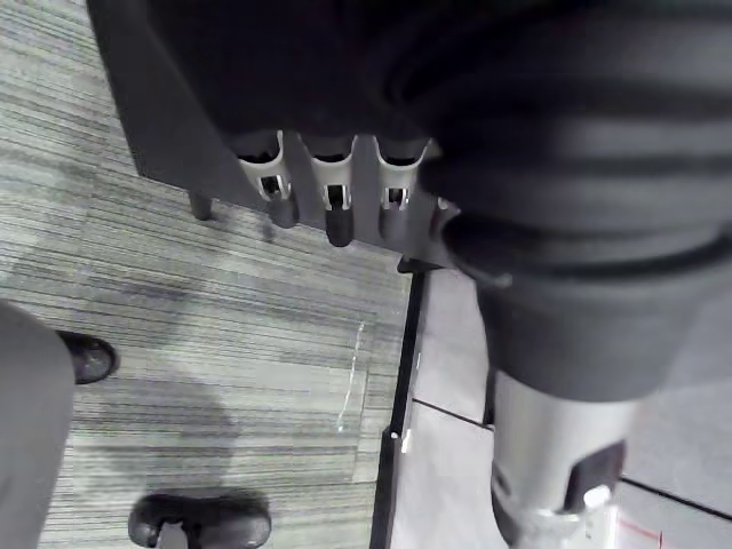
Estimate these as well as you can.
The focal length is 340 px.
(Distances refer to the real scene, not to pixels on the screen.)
Operator: Judging from the image, how far is the spot at pixel <566, 461> from the spot at pixel <18, 130>? Reply in plain English.
Robot: Straight line: 26.8 inches.
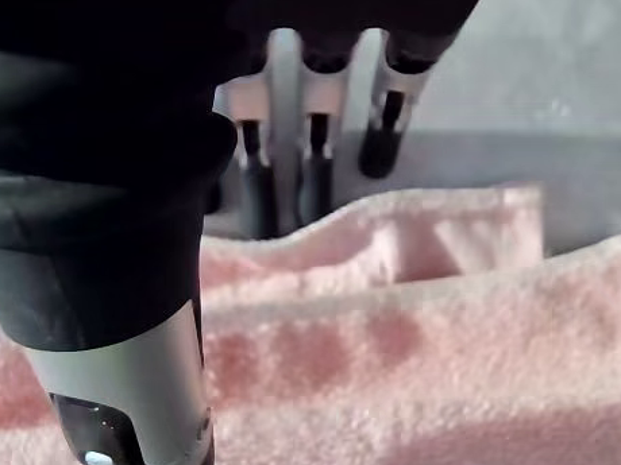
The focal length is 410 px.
Operator: Judging from the image, how far is the spot at pixel <139, 349> from the spot at pixel <37, 325>? Reply in plain English.
Robot: Straight line: 0.6 inches.
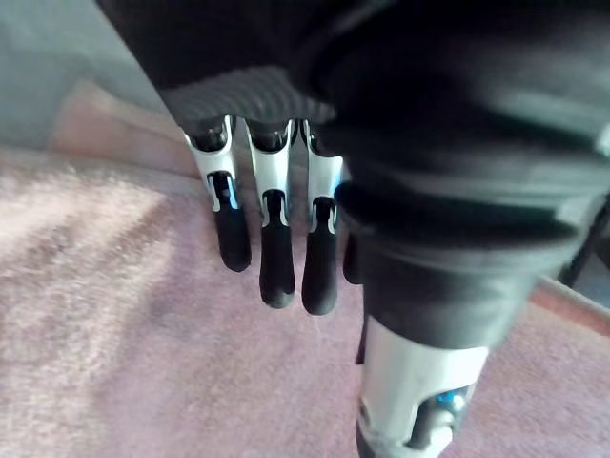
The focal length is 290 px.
Operator: Judging from the image, how far is the spot at pixel <444, 385> from the spot at pixel <430, 258>? Reply in plain English.
Robot: Straight line: 1.3 inches.
